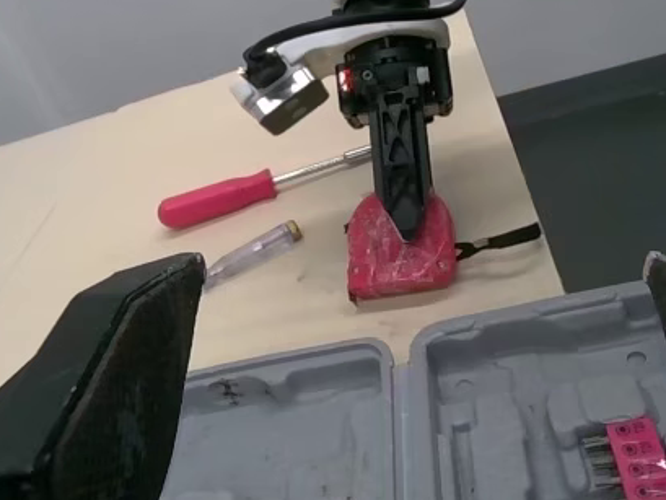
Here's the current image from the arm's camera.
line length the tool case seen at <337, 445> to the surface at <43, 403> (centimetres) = 21.9
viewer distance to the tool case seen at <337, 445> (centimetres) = 27.1
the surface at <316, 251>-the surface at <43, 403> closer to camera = surface at <43, 403>
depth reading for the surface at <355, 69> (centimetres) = 32.6
